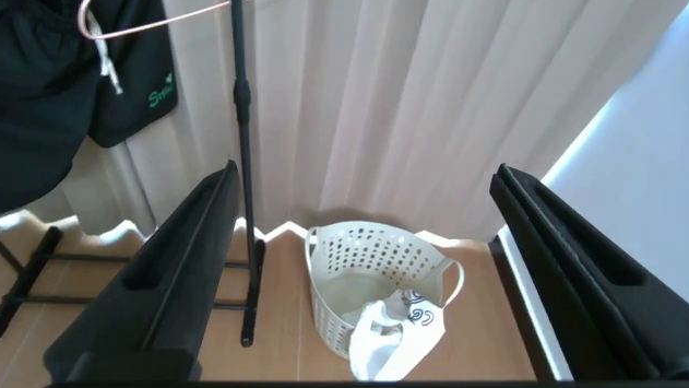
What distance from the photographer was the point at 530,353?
1.281m

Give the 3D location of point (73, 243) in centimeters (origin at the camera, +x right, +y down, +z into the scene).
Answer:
(-101.4, 18.4, 130.4)

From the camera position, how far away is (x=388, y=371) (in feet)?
2.985

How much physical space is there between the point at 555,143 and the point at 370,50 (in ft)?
2.312

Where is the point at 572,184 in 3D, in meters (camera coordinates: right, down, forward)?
(0.756, -0.033, 1.167)

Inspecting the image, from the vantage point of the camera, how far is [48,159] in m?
0.643

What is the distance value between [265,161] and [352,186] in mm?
317

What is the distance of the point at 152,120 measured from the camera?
0.927 metres

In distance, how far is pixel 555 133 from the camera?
1118 mm

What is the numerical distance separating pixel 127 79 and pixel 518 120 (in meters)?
1.051

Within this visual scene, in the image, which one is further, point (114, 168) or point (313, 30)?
point (114, 168)

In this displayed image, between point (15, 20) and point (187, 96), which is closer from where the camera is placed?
point (15, 20)

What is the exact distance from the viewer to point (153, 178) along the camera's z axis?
1199mm

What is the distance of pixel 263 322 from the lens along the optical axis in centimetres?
121.1

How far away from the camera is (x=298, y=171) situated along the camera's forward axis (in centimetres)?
122.4

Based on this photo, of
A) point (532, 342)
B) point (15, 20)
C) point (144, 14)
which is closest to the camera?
point (15, 20)

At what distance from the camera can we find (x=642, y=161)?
94.2 centimetres

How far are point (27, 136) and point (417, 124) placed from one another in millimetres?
901

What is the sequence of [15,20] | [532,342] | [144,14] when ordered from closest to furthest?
1. [15,20]
2. [144,14]
3. [532,342]

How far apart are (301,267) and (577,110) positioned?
42.06 inches

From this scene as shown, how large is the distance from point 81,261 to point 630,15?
5.944 feet

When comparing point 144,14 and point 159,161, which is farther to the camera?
point 159,161

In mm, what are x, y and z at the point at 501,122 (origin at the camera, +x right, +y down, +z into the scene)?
(478, -215, 1073)
